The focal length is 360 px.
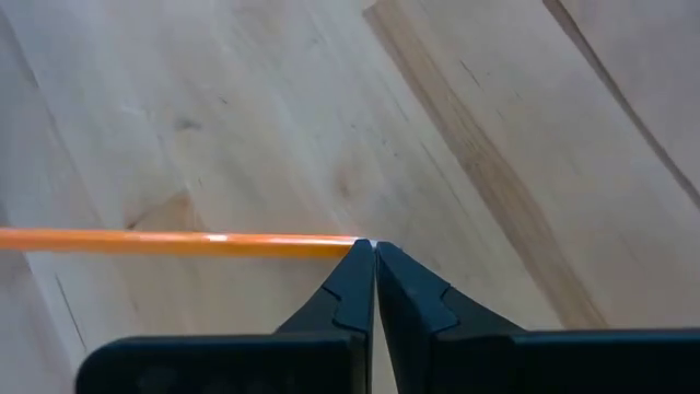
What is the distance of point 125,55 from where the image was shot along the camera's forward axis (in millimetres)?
141

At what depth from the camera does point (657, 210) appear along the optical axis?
0.305 feet

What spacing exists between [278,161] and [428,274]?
0.066 meters

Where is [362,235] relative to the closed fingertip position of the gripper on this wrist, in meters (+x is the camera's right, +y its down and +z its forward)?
(-0.006, -0.006, 0.005)

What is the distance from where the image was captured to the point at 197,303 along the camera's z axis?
0.131 metres

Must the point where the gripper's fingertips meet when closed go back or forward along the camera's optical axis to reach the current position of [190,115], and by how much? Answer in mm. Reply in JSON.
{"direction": "forward", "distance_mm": 23}

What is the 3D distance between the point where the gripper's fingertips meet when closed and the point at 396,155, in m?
0.031

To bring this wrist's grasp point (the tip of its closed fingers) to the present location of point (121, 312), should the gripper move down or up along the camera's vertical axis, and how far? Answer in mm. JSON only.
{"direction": "down", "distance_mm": 28}

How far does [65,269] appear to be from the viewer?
149 millimetres

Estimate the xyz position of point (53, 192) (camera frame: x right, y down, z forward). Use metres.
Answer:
(-0.126, -0.002, 0.151)

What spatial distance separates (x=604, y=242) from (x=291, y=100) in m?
0.103

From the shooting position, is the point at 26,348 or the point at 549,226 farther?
the point at 26,348

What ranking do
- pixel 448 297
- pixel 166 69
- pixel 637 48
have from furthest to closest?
pixel 166 69 > pixel 637 48 > pixel 448 297

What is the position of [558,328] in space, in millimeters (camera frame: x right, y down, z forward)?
(59, 37, 99)

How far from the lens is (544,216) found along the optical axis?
0.100m

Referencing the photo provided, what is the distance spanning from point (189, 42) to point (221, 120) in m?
0.034

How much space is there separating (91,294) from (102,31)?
108 millimetres

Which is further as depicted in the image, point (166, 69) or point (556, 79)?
point (166, 69)

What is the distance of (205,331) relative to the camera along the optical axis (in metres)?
0.130

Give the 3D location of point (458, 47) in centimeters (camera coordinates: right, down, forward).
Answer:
(3.3, -4.5, 10.7)

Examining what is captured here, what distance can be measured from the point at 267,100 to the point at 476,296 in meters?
0.093

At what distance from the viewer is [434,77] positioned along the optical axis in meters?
0.109

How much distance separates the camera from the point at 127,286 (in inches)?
5.51

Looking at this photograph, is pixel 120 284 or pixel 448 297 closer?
pixel 448 297

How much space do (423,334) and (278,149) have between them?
8.0 cm

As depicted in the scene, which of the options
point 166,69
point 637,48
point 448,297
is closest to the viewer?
point 448,297

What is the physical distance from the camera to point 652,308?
0.093 m
